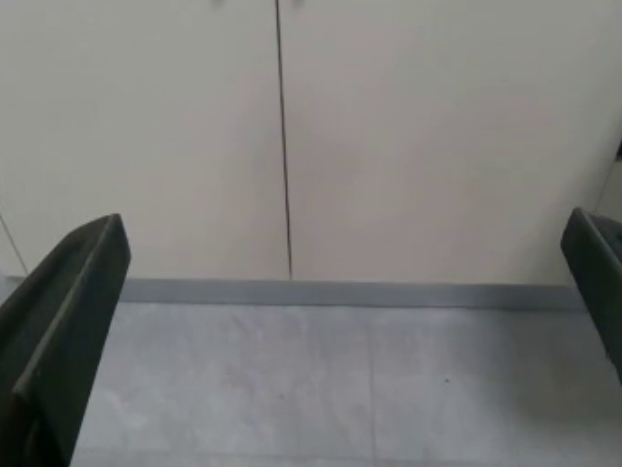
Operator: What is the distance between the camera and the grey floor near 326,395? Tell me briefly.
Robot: Roughly 82.4 centimetres from the viewpoint.
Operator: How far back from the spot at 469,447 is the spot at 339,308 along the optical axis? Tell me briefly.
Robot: It's 17.7 centimetres deeper.
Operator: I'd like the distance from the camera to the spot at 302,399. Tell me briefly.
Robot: Estimated at 82.0 centimetres.
